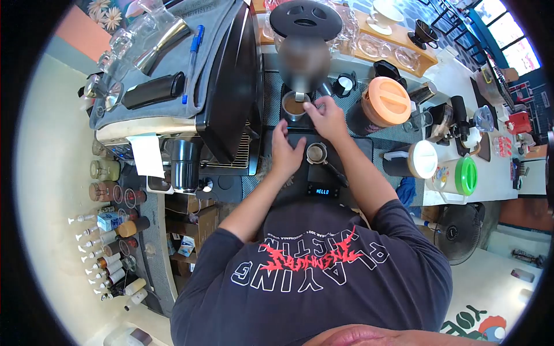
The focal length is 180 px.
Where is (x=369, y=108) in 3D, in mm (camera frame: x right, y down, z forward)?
(235, -184, 459)

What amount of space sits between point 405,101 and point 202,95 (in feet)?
1.731

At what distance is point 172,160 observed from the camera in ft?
0.703

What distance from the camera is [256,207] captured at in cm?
44.7

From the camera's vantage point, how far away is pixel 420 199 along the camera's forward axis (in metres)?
0.699

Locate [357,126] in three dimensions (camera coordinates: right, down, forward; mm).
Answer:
(279, -183, 668)

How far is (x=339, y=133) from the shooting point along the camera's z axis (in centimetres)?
45.7

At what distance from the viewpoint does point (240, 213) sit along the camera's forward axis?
0.430m

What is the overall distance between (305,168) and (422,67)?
2.215 ft

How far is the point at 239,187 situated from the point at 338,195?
1.258ft

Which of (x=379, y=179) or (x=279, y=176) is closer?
(x=379, y=179)

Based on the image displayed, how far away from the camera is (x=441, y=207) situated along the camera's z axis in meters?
1.452

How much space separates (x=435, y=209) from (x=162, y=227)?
2452mm

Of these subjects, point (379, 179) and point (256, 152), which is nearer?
point (379, 179)

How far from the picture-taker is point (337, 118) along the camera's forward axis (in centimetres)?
45.3

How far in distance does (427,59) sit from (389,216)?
63.5 cm

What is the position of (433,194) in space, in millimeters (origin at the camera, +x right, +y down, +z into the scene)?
(756, 122, 688)

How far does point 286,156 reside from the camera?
499mm

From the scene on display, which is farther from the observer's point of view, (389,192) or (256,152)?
(256,152)

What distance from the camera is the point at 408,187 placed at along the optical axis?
2.114ft

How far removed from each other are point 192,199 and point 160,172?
38.58 inches
